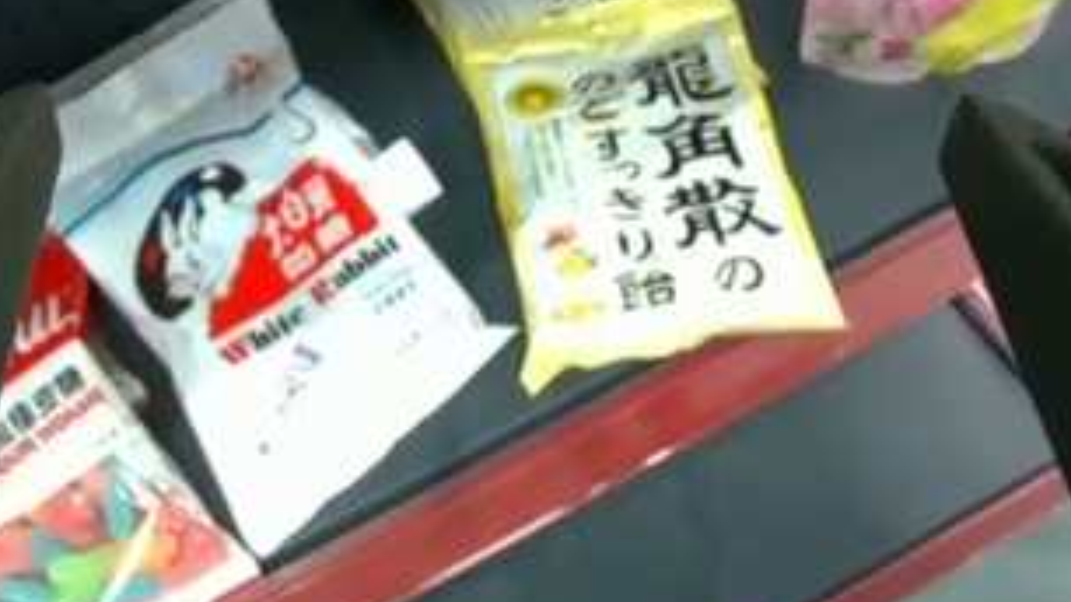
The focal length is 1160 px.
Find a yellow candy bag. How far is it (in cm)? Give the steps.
Pixel: (645, 194)
Opposite edges: (500, 209), (778, 150)
Apparent size = sqrt((778 - 500)**2 + (209 - 150)**2) = 284 px
Physical size ~ 12.4 cm
Depth = focal length * physical size / apparent size = 1160 * 12.4 / 284 = 50.6 cm
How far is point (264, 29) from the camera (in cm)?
54.9
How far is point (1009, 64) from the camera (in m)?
0.547
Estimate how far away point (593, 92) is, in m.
0.540
